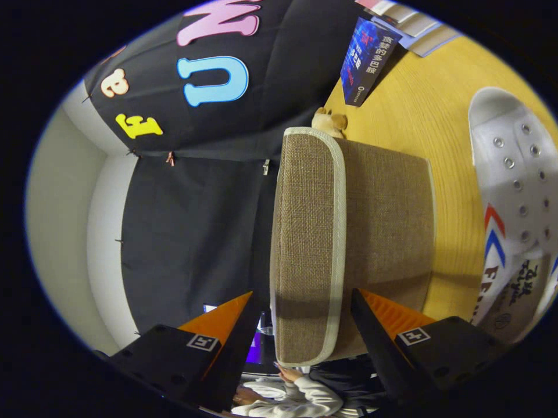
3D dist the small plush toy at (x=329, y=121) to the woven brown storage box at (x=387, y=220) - 44.4cm.
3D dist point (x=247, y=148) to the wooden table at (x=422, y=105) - 110.5cm.
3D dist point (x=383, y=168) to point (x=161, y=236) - 133.7cm.
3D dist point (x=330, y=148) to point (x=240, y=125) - 96.7cm.
